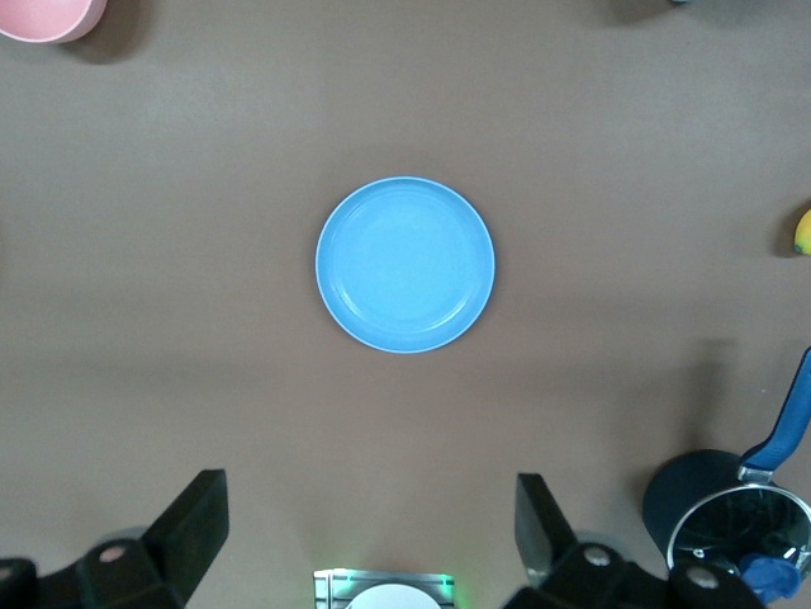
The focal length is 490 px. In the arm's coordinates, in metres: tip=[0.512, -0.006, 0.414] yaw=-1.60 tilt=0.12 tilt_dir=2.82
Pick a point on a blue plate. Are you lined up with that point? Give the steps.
Blue plate: at (406, 263)
Where the gripper would land: (408, 275)
Gap right in the picture ≈ -0.002 m
Gap up in the picture ≈ 0.014 m
Picture right, in the arm's axes = (cos(yaw), sin(yaw)) = (cos(-1.60), sin(-1.60)) = (-0.029, -1.000)
Picture up, in the arm's axes = (-sin(yaw), cos(yaw)) = (1.000, -0.029)
Move = gap right · picture right + gap up · picture up = -0.002 · (-0.029, -1.000) + 0.014 · (1.000, -0.029) = (0.014, 0.002) m
Target = tip + move = (0.512, -0.006) + (0.014, 0.002) = (0.526, -0.004) m
Length of the move = √(0.014² + 0.002²) = 0.014 m
Lined up (within 0.02 m)? 0.014 < 0.02, so yes
